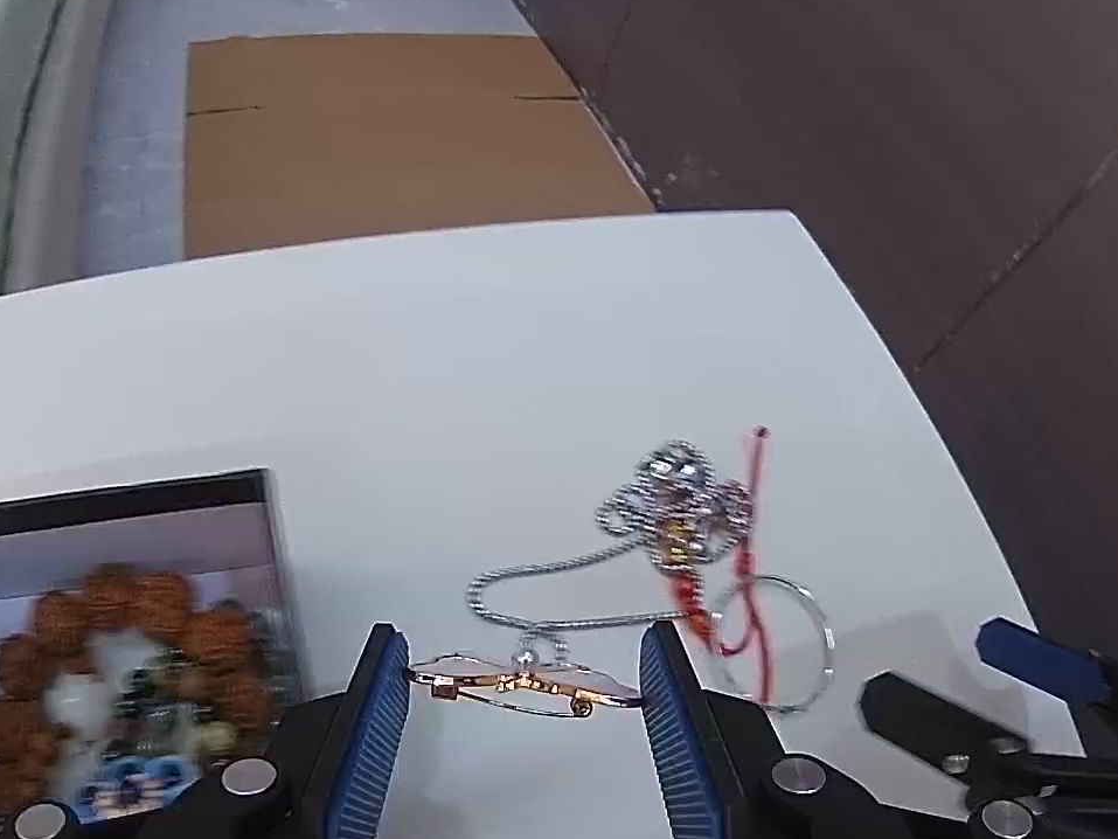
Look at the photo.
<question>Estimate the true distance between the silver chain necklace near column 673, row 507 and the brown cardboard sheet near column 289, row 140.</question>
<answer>94.9 centimeters</answer>
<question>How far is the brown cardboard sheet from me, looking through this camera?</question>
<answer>95.9 centimeters</answer>
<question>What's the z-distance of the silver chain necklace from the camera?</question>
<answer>25.4 centimeters</answer>
